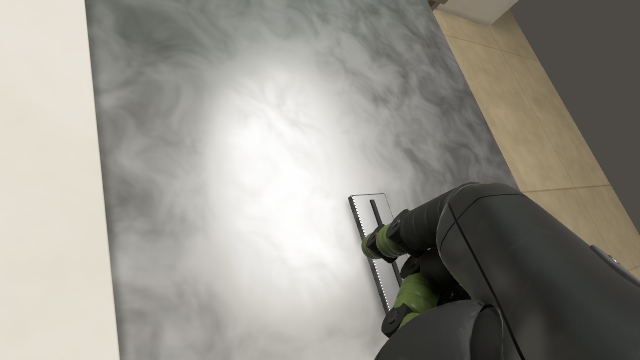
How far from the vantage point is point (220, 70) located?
1.409 ft

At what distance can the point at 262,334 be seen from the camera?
327 millimetres

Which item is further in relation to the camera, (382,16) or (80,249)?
(382,16)

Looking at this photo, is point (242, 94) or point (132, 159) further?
point (242, 94)

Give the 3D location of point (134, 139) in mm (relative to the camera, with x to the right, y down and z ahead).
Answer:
(-157, -34, 346)

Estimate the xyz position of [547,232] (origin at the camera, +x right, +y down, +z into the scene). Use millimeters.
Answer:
(56, 13, 101)

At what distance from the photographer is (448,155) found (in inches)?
22.75

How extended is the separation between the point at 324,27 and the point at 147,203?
0.358m

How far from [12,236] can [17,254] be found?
0.48 inches

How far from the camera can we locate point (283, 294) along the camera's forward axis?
35.2 cm

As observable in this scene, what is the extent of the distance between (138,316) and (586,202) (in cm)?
318.4

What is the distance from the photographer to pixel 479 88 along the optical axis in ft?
8.989

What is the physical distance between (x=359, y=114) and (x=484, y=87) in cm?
256.8

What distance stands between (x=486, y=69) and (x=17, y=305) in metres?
3.145

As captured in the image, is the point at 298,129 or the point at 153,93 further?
the point at 298,129

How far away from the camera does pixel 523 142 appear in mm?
2717

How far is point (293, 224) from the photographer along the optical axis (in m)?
0.390

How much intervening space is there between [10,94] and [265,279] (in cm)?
23.4

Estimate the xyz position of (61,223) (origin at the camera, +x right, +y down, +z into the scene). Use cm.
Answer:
(-17.0, 2.9, 26.9)

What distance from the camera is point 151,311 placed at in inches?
11.56

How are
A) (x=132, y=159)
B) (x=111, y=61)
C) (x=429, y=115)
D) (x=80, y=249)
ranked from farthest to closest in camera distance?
(x=429, y=115)
(x=111, y=61)
(x=132, y=159)
(x=80, y=249)

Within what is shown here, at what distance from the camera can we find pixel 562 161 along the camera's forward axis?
9.508 ft

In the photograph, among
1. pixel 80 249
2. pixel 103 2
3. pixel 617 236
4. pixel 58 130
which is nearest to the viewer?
pixel 80 249
